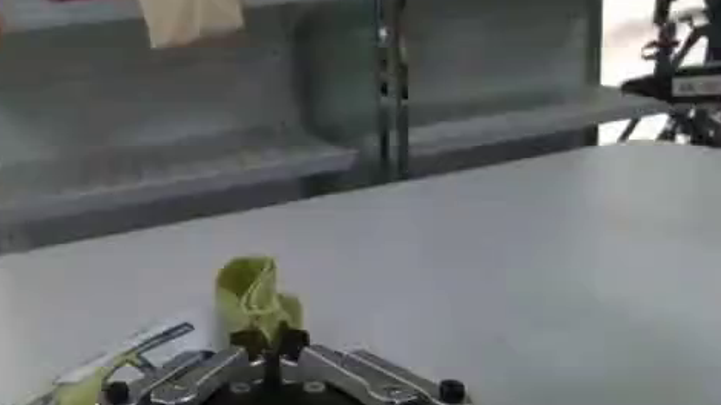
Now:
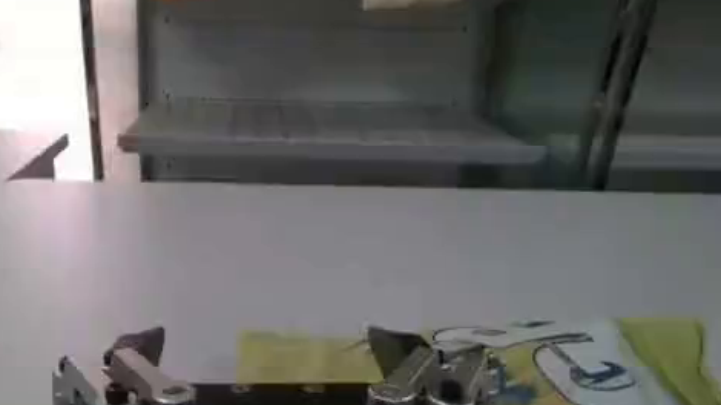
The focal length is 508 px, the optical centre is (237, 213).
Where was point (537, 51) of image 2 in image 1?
[333, 63]
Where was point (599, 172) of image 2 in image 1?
[400, 164]
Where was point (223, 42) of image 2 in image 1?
[40, 101]
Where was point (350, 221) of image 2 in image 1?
[110, 272]
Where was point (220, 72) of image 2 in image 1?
[44, 132]
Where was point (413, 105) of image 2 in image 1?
[244, 130]
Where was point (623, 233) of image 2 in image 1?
[375, 227]
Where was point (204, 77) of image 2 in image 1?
[28, 139]
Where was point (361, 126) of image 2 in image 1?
[190, 161]
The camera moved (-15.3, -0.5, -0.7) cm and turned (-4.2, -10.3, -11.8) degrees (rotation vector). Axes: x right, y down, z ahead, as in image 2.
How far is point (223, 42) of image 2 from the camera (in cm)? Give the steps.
In image 1: (40, 101)
Lens distortion: small
With the camera's turn undone = (40, 101) rotated by (4.2, 10.3, 11.8) degrees = (165, 40)
Parallax in x = 165 - 223 = -58 px
Pixels from centre = 165 - 237 = -72 px
Depth = (focal length * move right - pixels from centre * move ahead) / parallax = (508 * (-15.3) - (-72) * (-0.7)) / (-58) = (-7772.4 - 50.4) / (-58) = -7822.8 / (-58) = 134.9 cm
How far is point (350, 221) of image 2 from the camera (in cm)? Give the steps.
In image 1: (110, 272)
Lens distortion: small
With the camera's turn undone = (110, 272) rotated by (4.2, 10.3, 11.8) degrees = (198, 216)
Parallax in x = 198 - 350 = -152 px
Pixels from centre = 198 - 237 = -39 px
Depth = (focal length * move right - pixels from centre * move ahead) / parallax = (508 * (-15.3) - (-39) * (-0.7)) / (-152) = (-7772.4 - 27.3) / (-152) = -7799.7 / (-152) = 51.3 cm
